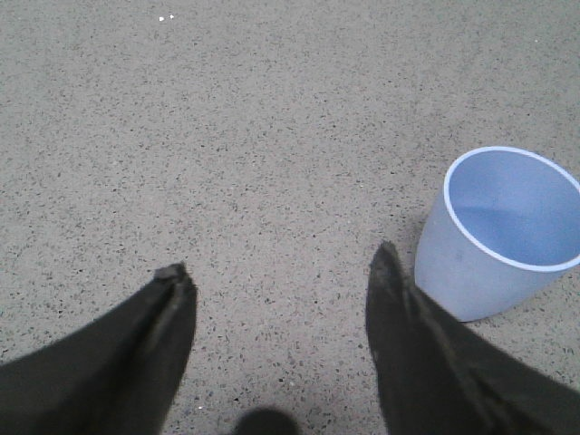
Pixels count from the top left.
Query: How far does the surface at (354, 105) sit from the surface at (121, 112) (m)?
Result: Approx. 0.216 m
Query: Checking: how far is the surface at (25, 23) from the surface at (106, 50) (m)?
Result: Approx. 0.104 m
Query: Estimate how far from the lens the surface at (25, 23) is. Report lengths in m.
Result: Approx. 0.478 m
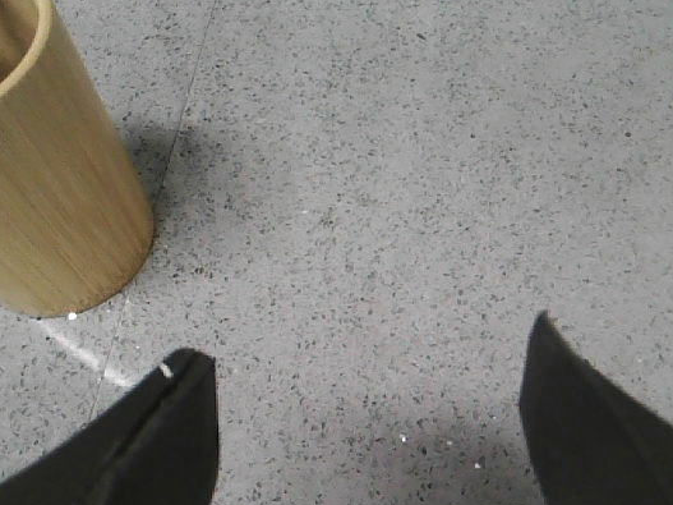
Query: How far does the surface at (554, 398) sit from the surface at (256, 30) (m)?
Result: Approx. 0.314 m
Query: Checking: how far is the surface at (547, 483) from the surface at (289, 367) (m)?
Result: Approx. 0.179 m
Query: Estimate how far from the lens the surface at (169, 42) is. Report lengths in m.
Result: Approx. 0.356 m
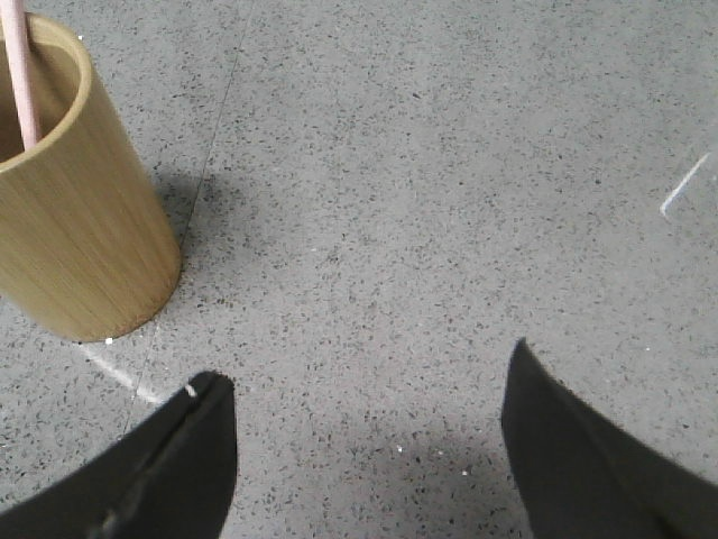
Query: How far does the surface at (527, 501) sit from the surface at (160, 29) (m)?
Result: Approx. 0.390 m
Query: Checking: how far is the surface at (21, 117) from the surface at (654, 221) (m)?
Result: Approx. 0.325 m
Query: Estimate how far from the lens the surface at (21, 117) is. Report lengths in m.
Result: Approx. 0.219 m
